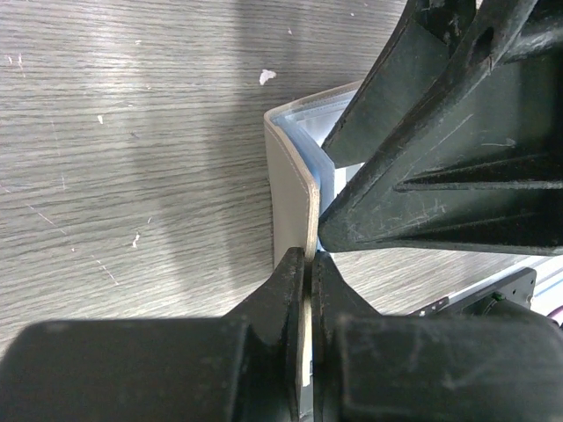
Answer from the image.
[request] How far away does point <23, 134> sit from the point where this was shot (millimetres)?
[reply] about 155 millimetres
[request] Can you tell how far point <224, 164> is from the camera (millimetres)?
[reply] about 200 millimetres
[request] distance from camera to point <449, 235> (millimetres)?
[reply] about 122 millimetres
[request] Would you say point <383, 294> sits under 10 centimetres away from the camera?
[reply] nope
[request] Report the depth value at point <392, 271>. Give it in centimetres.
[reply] about 29.2 centimetres
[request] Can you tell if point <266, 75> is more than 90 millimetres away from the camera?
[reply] yep
